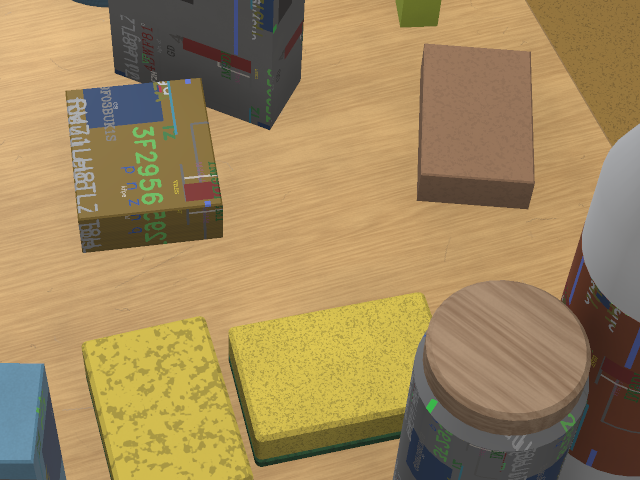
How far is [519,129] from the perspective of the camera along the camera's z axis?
0.780 m

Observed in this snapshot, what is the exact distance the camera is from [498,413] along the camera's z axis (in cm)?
54.2

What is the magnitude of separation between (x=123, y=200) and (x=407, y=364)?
0.162 m

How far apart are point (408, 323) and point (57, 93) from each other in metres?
0.243

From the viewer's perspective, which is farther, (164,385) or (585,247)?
(164,385)

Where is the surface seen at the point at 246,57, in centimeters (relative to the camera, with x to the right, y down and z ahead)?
(-3.7, -9.3, 76.4)

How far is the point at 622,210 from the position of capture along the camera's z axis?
0.535 metres

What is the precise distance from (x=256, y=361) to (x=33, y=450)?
215 millimetres

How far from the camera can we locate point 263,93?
0.780 meters

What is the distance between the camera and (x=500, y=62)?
80.8cm

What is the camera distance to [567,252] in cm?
76.3

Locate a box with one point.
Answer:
[475, 127]

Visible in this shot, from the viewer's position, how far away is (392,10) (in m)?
0.860

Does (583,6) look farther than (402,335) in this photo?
Yes

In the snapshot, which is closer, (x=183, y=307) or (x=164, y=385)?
(x=164, y=385)

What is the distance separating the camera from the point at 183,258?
0.750 m

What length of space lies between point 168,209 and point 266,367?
0.330ft

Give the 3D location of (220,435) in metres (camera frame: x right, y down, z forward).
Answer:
(-0.043, 0.085, 0.658)
